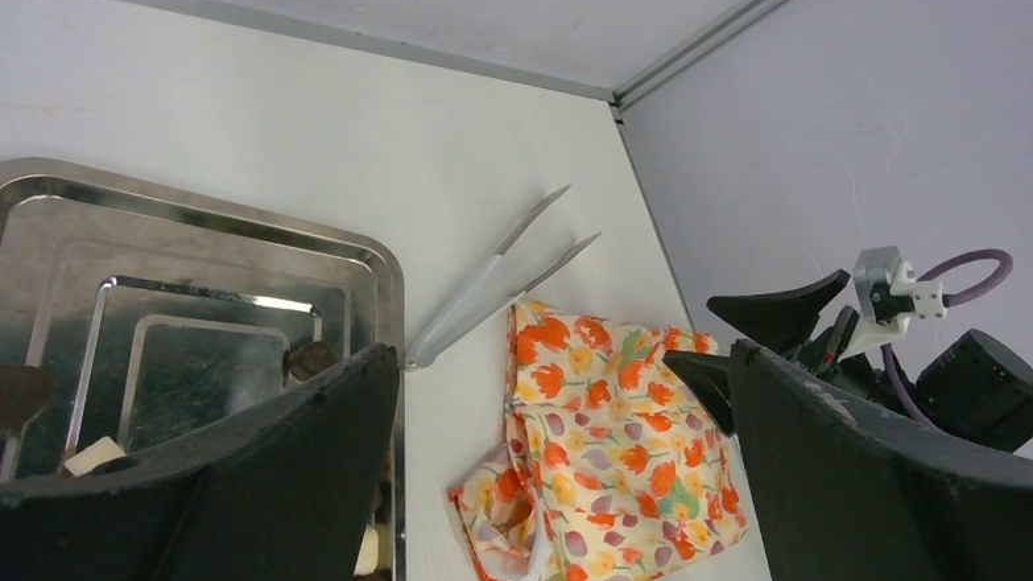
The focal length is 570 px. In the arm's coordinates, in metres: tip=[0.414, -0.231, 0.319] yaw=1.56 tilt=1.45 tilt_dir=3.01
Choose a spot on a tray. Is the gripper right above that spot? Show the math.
Tray: pixel (169, 284)
Where the gripper would land: (223, 498)
Offset right in the picture ≈ -0.065 m
Offset up in the picture ≈ 0.121 m
Picture right, in the arm's axes = (cos(yaw), sin(yaw)) = (cos(1.56), sin(1.56)) = (0.011, 1.000)
Picture up, in the arm's axes = (-sin(yaw), cos(yaw)) = (-1.000, 0.011)
Move = offset right × picture right + offset up × picture up = -0.065 × (0.011, 1.000) + 0.121 × (-1.000, 0.011) = (-0.122, -0.064) m
New position = tip + move = (0.414, -0.231) + (-0.122, -0.064) = (0.292, -0.295) m
Distance to move = √((-0.122)² + (-0.064)²) = 0.138 m
Lined up (within 0.02 m)? 0.138 ≥ 0.02, so no
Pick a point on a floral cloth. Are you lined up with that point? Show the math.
Floral cloth: pixel (603, 477)
Where the gripper would land: (223, 498)
Offset right in the picture ≈ 0.323 m
Offset up in the picture ≈ 0.051 m
Picture right, in the arm's axes = (cos(yaw), sin(yaw)) = (cos(1.56), sin(1.56)) = (0.011, 1.000)
Picture up, in the arm's axes = (-sin(yaw), cos(yaw)) = (-1.000, 0.011)
Move = offset right × picture right + offset up × picture up = 0.323 × (0.011, 1.000) + 0.051 × (-1.000, 0.011) = (-0.047, 0.324) m
New position = tip + move = (0.414, -0.231) + (-0.047, 0.324) = (0.367, 0.093) m
Distance to move = √((-0.047)² + 0.324²) = 0.327 m
Lined up (within 0.02 m)? 0.327 ≥ 0.02, so no
